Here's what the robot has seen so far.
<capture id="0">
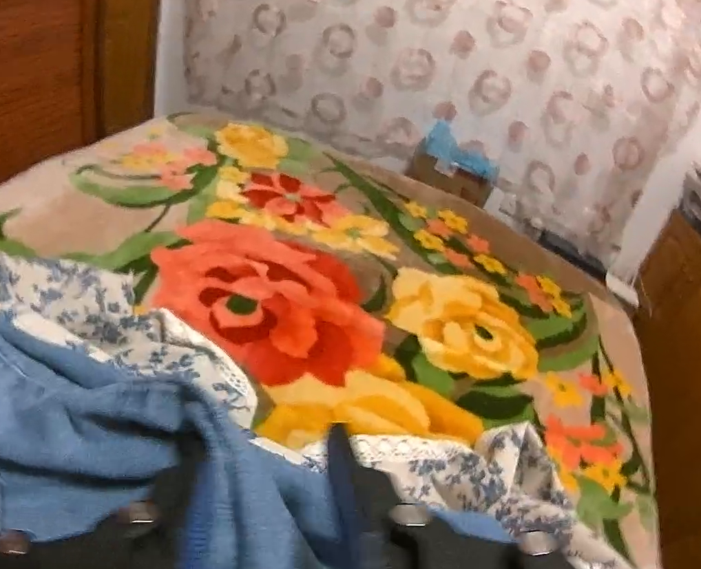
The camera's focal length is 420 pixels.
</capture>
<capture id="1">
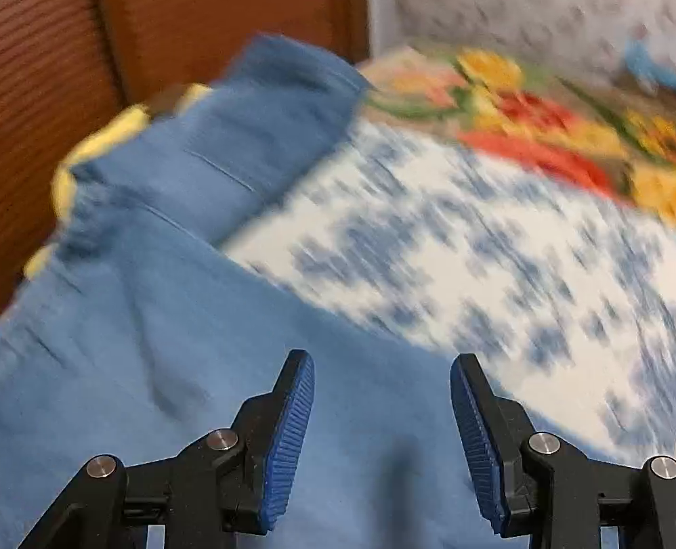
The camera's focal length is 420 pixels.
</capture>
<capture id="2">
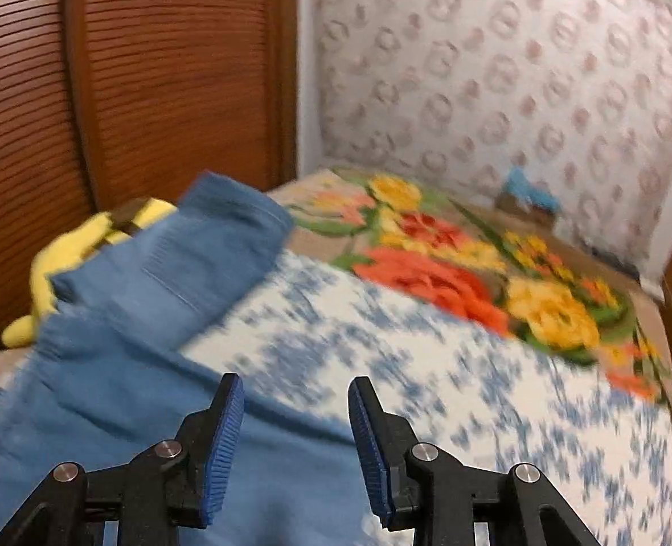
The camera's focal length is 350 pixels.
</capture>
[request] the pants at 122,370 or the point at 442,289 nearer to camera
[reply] the pants at 122,370
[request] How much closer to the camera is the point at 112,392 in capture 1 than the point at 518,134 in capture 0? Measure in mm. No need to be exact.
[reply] 1347 mm
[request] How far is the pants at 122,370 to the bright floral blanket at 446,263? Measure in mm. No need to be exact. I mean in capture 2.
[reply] about 870 mm
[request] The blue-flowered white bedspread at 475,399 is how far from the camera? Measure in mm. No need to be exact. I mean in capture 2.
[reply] about 277 mm
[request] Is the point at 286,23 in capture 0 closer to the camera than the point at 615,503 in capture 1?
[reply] no
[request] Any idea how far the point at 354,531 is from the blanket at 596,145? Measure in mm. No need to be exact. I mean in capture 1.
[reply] about 979 mm
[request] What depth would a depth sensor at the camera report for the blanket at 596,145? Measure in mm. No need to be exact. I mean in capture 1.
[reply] about 809 mm
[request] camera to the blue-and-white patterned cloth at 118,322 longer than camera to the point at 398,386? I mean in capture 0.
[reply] no
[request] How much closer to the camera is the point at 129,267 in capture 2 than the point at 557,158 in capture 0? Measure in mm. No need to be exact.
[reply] 1216 mm
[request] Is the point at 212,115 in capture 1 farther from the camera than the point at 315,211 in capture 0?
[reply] no
